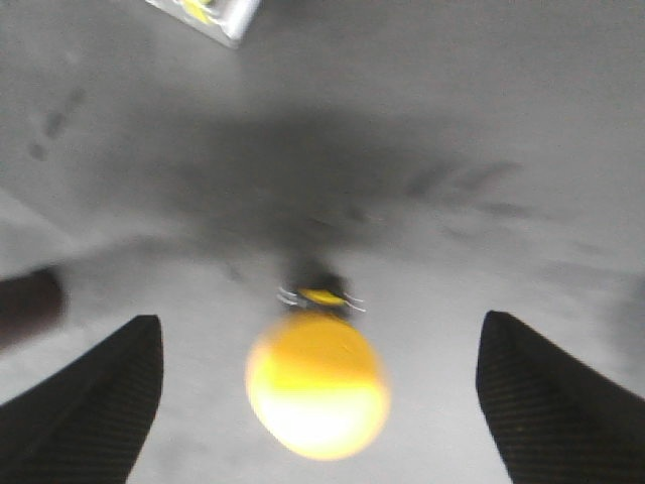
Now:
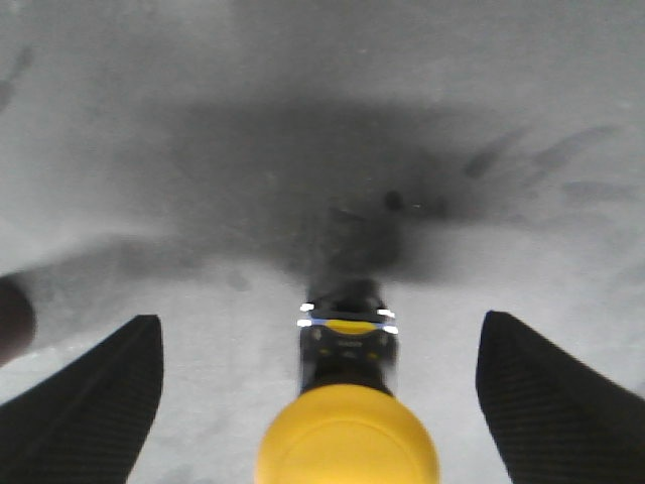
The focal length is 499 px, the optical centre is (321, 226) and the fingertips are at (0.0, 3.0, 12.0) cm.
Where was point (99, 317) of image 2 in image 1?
[121, 303]
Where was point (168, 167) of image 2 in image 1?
[184, 180]
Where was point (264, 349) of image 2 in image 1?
[254, 331]
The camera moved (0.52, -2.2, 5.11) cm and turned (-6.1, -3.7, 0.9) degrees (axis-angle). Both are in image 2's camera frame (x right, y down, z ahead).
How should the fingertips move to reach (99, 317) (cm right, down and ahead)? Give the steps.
In image 1: (121, 303)
Lens distortion: small
With the camera's turn undone = (121, 303) rotated by (6.1, 3.7, -0.9) degrees = (160, 251)
Parallax in y = 251 - 317 = -66 px
Pixels from centre = 251 - 226 = 25 px
Depth = (focal length * move down - pixels from centre * move ahead) / parallax = (499 * (-2.2) - 25 * 5.11) / (-66) = (-1097.8 - 127.75) / (-66) = -1225.55 / (-66) = 18.6 cm
Right of the camera = (x - centre x) * depth / focal length = (99 - 321) * 18.6 / 499 = -8.3 cm
Down from the camera = (y - centre y) * depth / focal length = (317 - 226) * 18.6 / 499 = 3.4 cm
From the fingertips = (right, down, depth) - fingertips = (-8.3, 3.4, 18.6) - (0.0, 3.0, 12.0) = (-8.3, 0.4, 6.6) cm
Is that point where the fingertips would close? no
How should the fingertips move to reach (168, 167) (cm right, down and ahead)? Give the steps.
In image 1: (184, 180)
Lens distortion: small
With the camera's turn undone = (184, 180) rotated by (6.1, 3.7, -0.9) degrees = (215, 129)
Parallax in x = 215 - 168 = 47 px
Pixels from centre = 215 - 321 = -106 px
Depth = (focal length * move right - pixels from centre * move ahead) / parallax = (499 * 0.52 - (-106) * 5.11) / 47 = (259.48 - (-541.66)) / 47 = 801.14 / 47 = 17.0 cm
Right of the camera = (x - centre x) * depth / focal length = (168 - 321) * 17.0 / 499 = -5.2 cm
Down from the camera = (y - centre y) * depth / focal length = (167 - 226) * 17.0 / 499 = -2.0 cm
From the fingertips = (right, down, depth) - fingertips = (-5.2, -2.0, 17.0) - (0.0, 3.0, 12.0) = (-5.2, -5.0, 5.0) cm
Is that point where the fingertips would close? no
